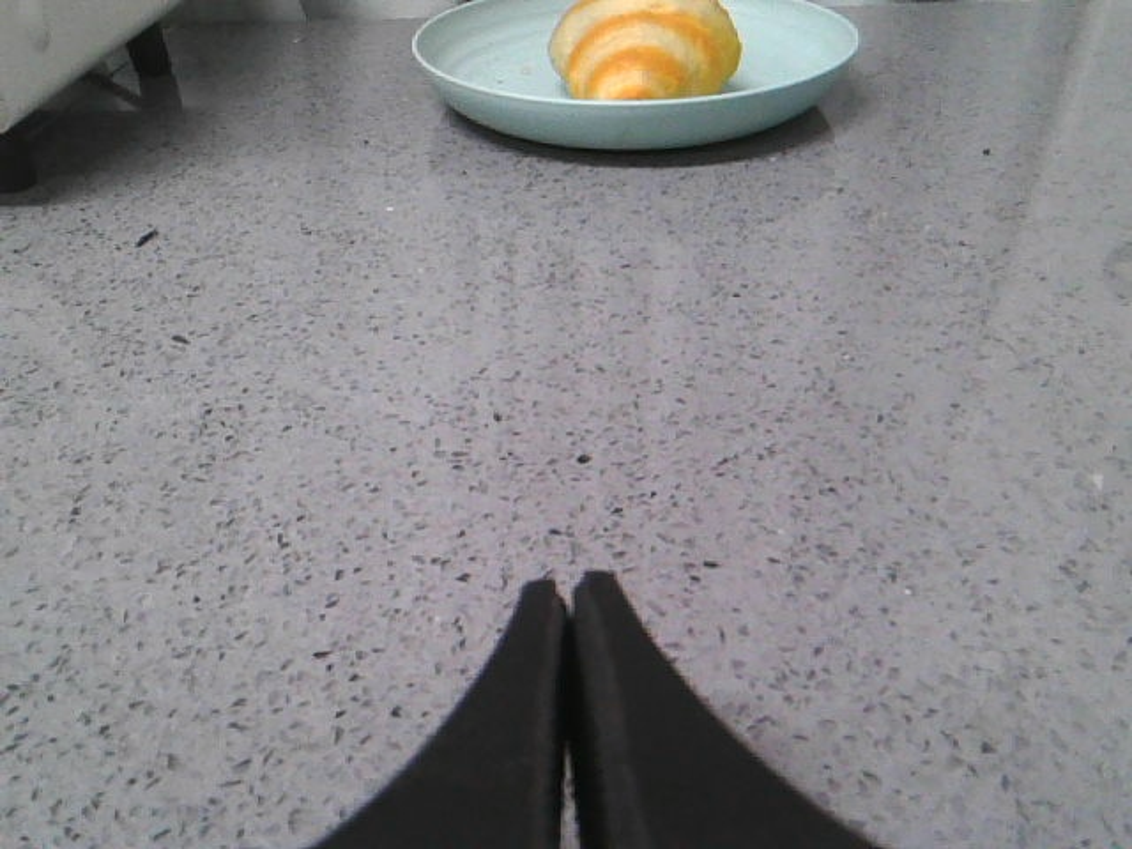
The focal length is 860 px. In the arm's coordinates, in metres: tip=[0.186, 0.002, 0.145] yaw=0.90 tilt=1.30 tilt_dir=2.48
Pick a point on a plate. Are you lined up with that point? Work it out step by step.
Plate: at (496, 71)
Where the gripper would land if lowered vertically: (590, 808)
Error right in the image: about -0.032 m
Error up in the image: about 0.379 m
Image right, in the arm's axes = (cos(yaw), sin(yaw)) = (cos(0.90), sin(0.90)) = (0.622, 0.783)
Image up, in the arm's axes = (-sin(yaw), cos(yaw)) = (-0.783, 0.622)
Move = error right * image right + error up * image up = -0.032 * (0.622, 0.783) + 0.379 * (-0.783, 0.622) = (-0.317, 0.211) m
Goal = tip + move = (0.186, 0.002) + (-0.317, 0.211) = (-0.131, 0.213) m
Length of the move = sqrt((-0.317)^2 + 0.211^2) = 0.381 m
Lined up (within 0.02 m)? 0.381 >= 0.02, so no
